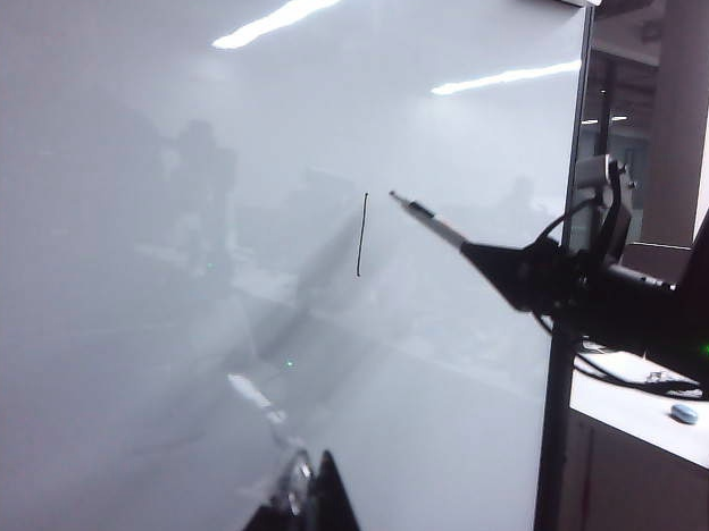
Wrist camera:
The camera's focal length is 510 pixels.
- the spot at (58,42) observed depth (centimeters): 35.6
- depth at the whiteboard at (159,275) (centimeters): 41.6
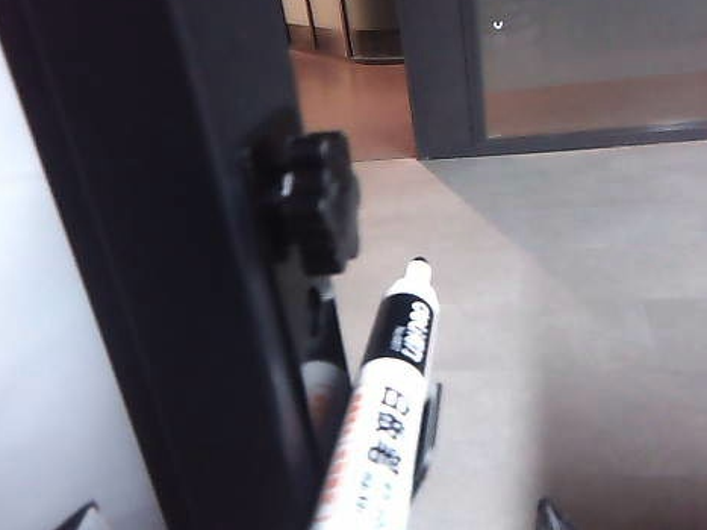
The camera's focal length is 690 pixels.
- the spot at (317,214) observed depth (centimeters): 10.6
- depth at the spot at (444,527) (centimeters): 120.1
